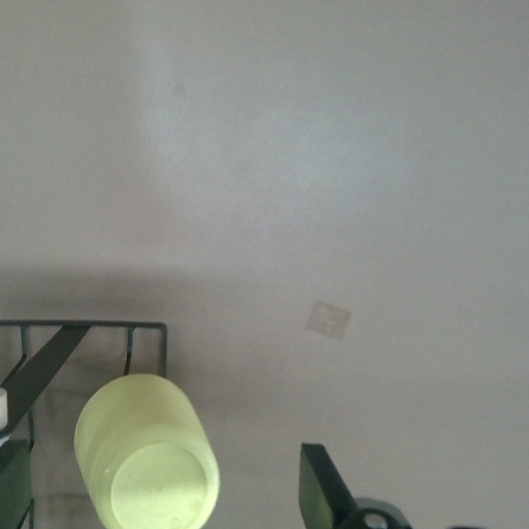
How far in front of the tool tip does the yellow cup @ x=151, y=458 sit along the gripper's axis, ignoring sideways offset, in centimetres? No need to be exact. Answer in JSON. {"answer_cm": 4}
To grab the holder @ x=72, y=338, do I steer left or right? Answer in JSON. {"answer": "left"}
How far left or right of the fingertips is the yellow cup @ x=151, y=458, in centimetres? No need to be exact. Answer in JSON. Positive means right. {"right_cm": -1}
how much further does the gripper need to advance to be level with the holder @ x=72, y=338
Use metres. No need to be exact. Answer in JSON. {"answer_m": 0.14}
